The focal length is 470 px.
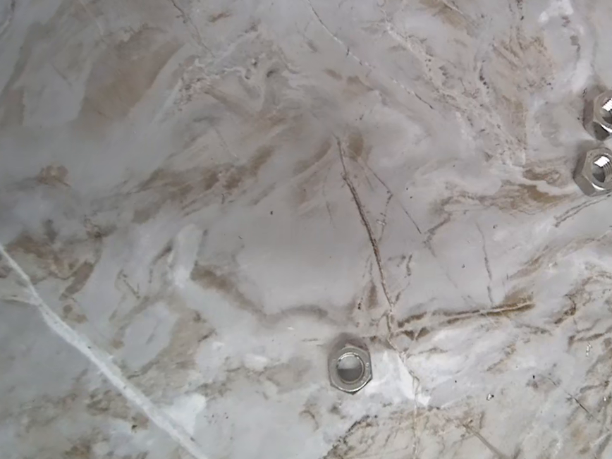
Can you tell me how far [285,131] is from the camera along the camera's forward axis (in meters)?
0.276

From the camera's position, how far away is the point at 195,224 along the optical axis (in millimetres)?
268

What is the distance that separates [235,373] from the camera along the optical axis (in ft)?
0.821

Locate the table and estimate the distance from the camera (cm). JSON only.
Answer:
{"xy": [127, 57], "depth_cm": 29.0}

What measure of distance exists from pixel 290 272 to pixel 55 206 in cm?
11.6

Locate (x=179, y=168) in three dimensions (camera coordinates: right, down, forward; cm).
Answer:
(-6.0, -2.7, 27.5)

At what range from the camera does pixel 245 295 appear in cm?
25.8

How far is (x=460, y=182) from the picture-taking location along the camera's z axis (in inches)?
10.36

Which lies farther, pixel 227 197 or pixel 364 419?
pixel 227 197

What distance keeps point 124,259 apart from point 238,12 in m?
0.139

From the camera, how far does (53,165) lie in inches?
11.00

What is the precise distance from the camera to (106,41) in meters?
0.292

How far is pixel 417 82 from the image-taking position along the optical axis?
0.911ft

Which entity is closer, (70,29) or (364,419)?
(364,419)

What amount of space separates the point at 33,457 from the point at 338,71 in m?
0.233

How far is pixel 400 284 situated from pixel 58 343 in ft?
0.545

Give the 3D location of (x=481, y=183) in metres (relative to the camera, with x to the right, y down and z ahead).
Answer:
(0.101, -0.025, 0.262)
